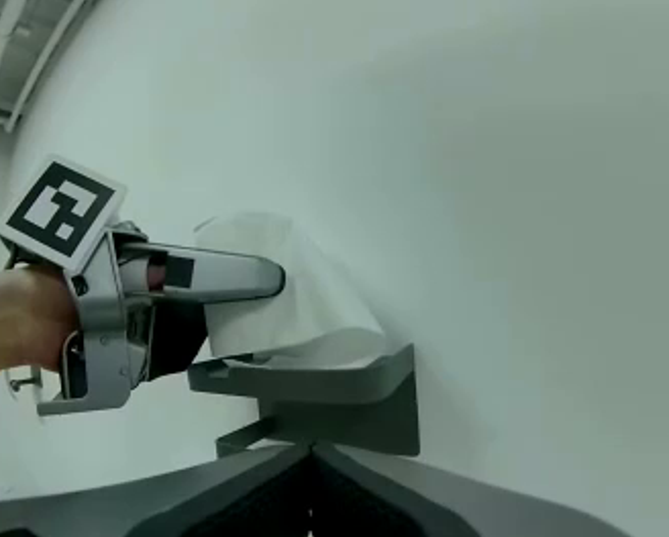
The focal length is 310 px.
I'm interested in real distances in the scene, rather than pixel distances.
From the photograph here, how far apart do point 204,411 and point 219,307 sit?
20.7cm

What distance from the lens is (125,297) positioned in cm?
16.7

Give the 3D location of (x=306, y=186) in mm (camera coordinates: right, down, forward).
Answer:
(-26, -80, 294)

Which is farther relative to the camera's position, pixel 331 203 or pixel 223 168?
pixel 223 168

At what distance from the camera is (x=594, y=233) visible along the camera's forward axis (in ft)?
0.609

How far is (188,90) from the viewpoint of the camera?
0.405 meters

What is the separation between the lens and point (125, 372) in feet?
0.524

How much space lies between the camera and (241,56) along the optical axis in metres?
0.358

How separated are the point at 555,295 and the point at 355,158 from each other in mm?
197

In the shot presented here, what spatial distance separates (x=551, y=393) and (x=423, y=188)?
7.21 inches

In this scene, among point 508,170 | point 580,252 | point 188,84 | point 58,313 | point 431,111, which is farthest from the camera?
point 188,84

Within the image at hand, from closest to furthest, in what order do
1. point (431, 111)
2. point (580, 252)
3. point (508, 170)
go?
point (580, 252) → point (508, 170) → point (431, 111)

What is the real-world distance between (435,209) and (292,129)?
17.2cm

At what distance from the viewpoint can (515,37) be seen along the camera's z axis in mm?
216

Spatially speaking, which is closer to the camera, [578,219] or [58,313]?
[58,313]

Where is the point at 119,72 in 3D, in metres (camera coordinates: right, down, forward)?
(-0.483, -0.459, 0.551)

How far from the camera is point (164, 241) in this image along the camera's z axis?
392mm

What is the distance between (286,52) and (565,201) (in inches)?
12.97

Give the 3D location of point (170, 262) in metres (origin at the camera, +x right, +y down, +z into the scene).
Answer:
(-0.099, -0.005, 0.171)

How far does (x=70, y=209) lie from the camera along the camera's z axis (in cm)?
14.5

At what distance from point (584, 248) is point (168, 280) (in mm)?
279

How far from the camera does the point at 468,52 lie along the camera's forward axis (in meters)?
0.234

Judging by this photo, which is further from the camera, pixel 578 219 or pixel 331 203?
pixel 331 203
